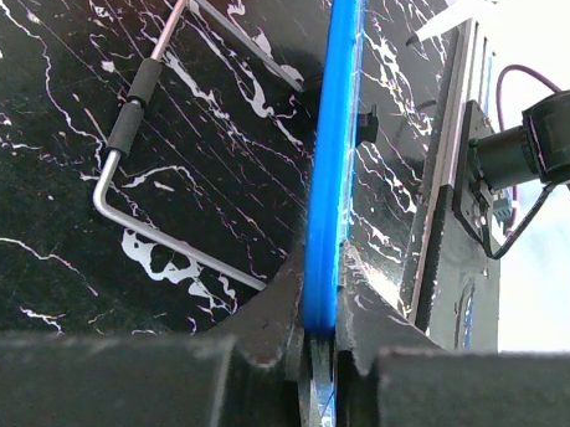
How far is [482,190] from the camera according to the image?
20.55 inches

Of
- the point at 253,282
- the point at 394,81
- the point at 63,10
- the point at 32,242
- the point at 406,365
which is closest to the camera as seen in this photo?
the point at 406,365

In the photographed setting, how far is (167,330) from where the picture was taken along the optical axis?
23.0 cm

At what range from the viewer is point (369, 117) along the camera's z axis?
356mm

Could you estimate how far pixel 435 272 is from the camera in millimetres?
416

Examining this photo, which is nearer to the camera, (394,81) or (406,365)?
(406,365)

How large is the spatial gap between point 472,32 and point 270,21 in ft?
1.548

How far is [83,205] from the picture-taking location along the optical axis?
0.217m

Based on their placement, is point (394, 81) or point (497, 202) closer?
point (394, 81)

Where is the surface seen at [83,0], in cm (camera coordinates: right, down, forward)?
(-9.9, -10.5, 24.3)

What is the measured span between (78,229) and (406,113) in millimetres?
343

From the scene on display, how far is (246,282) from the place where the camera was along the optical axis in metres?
0.269

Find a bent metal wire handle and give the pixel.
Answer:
(127, 125)

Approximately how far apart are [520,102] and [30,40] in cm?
76.6

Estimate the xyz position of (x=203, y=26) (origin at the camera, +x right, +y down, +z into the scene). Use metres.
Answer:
(-0.050, -0.114, 0.296)

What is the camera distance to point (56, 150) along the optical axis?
215 millimetres

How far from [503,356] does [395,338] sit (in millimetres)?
50

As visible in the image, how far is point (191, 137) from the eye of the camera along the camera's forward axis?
269 mm
